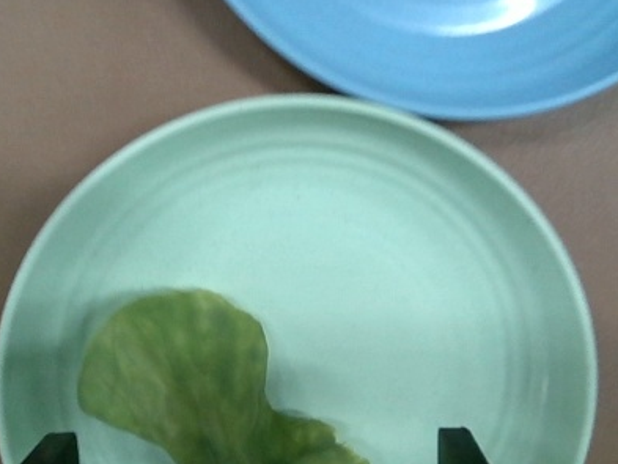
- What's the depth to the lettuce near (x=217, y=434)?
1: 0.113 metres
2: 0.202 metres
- 2
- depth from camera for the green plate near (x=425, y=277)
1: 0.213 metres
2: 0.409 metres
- 1
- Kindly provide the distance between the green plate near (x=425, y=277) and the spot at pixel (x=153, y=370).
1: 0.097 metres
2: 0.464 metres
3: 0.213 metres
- 1
